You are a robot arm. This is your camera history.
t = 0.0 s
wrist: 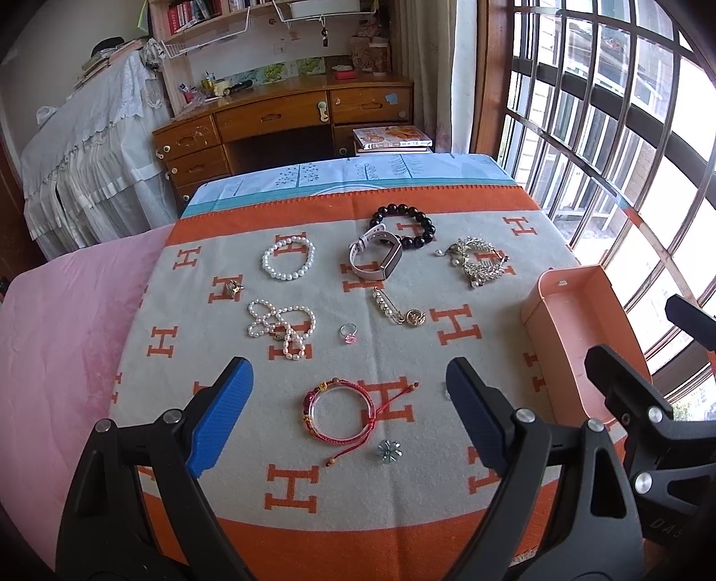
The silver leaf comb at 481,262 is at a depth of 32.3 cm.
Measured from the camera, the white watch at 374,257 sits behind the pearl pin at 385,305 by 5.3 cm.
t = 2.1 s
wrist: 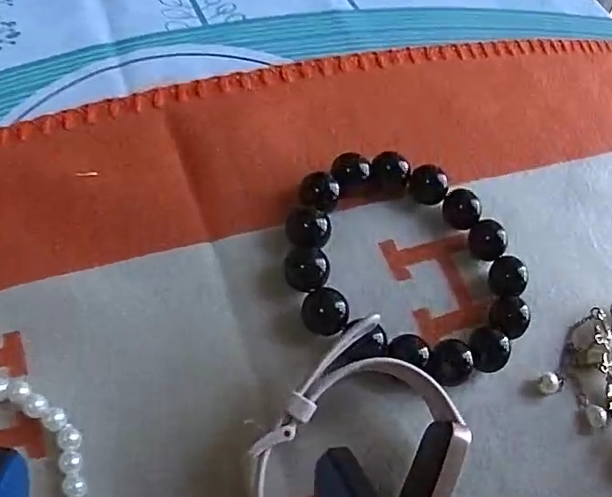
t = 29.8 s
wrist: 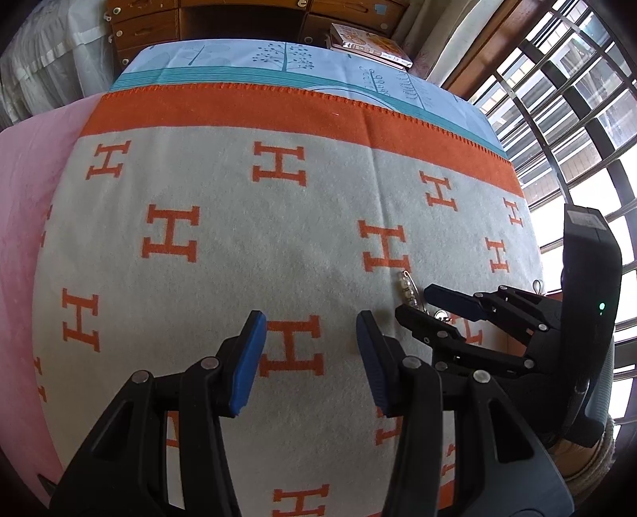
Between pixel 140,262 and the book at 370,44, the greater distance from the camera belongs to the book at 370,44.
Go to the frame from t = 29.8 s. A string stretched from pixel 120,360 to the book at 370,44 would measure 87.3 cm.
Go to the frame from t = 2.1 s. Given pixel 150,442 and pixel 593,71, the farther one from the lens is pixel 593,71.
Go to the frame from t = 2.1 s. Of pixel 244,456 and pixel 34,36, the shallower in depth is pixel 244,456.
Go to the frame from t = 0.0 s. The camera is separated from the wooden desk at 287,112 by 95.8 cm.
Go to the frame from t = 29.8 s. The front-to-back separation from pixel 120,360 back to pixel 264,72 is 11.5 cm.
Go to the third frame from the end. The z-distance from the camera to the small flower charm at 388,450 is 19.6 cm.
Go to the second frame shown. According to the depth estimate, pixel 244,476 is 14.9 cm from the camera.
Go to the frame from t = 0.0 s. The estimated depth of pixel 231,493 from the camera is 17.4 cm.
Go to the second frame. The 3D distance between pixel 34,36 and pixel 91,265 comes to 13.8 cm.
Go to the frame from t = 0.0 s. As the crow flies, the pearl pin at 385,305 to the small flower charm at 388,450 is 14.8 cm.
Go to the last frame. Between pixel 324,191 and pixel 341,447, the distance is 21.2 cm.
